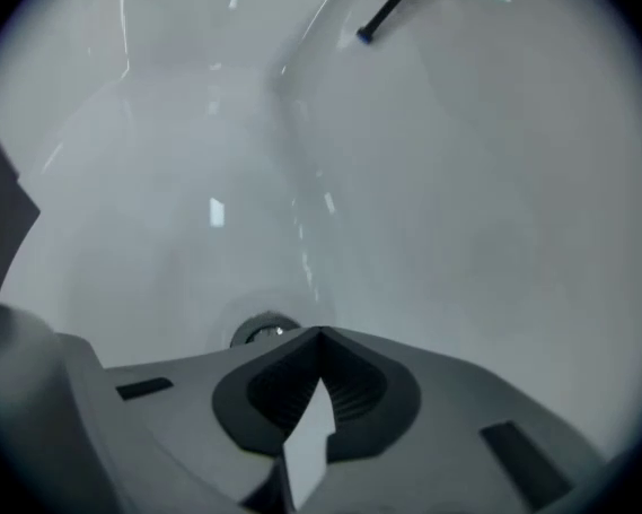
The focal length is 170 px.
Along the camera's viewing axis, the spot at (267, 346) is 76 millimetres out.
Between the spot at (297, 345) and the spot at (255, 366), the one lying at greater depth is the spot at (297, 345).
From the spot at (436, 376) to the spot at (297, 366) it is 60 millimetres.
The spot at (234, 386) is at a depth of 45 millimetres.
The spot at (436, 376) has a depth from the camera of 48 millimetres.
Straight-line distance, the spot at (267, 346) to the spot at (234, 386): 31 millimetres.
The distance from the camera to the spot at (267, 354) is 68 millimetres.
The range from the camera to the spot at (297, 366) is 76 millimetres.
